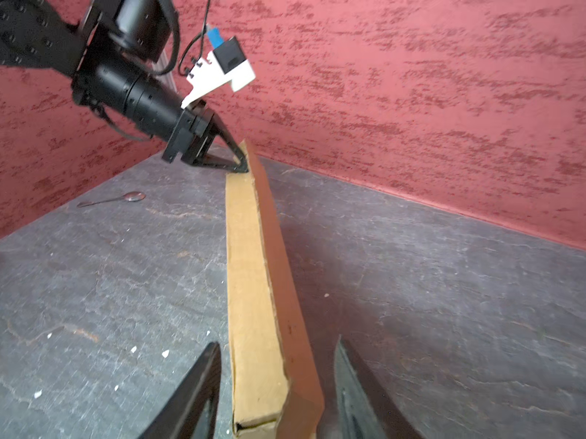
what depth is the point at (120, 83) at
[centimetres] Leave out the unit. 24.8
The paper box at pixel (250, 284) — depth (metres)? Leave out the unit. 0.211
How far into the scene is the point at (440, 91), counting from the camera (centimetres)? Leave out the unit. 42.8
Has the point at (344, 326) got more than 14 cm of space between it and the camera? yes
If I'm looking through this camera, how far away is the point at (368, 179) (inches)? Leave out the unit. 23.5
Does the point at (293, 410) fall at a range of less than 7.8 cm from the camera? no
